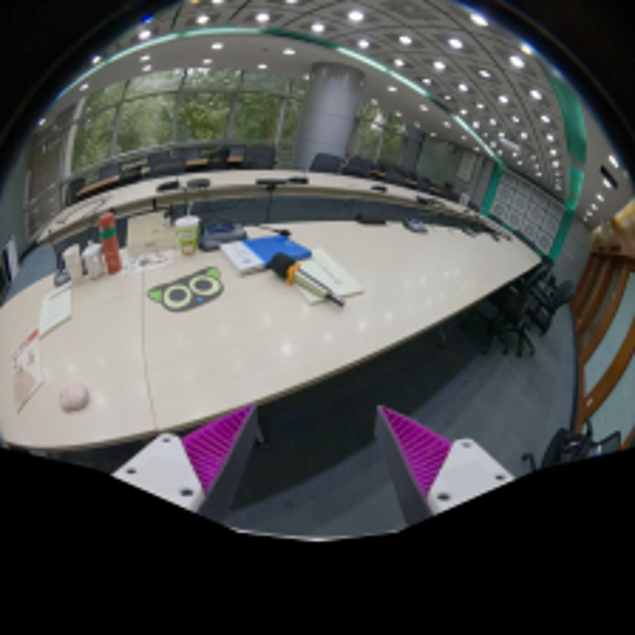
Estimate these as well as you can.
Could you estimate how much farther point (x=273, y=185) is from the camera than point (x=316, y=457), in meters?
about 0.81 m

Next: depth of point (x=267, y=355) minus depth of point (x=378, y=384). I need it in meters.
about -0.94 m

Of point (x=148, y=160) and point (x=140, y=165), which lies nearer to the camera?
point (x=140, y=165)

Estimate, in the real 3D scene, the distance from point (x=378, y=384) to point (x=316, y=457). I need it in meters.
about 0.63 m

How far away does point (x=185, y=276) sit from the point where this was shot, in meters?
about 0.71 m

